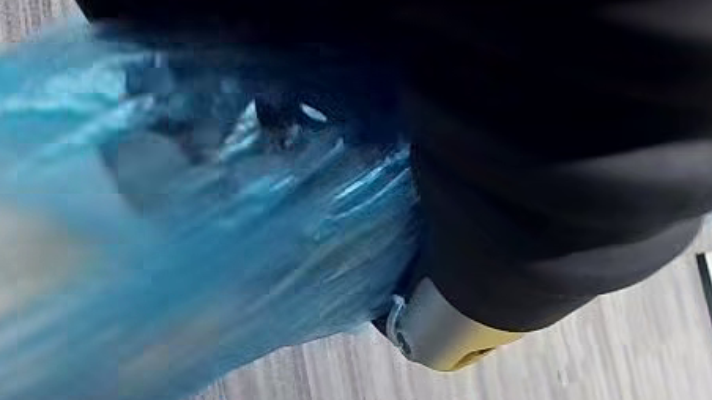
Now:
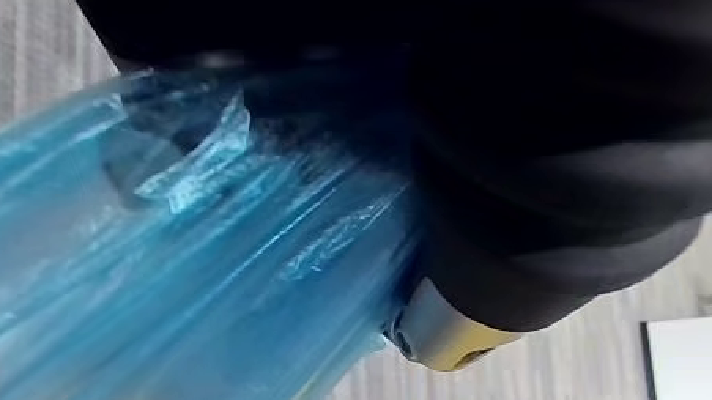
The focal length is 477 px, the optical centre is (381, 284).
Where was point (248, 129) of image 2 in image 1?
moved
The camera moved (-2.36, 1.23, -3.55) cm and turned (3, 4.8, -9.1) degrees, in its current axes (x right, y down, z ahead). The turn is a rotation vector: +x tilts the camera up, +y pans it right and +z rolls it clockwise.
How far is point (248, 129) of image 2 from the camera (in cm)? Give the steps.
Match in image 1: it moved, so can't triangulate
Depth ≈ 8.0 cm
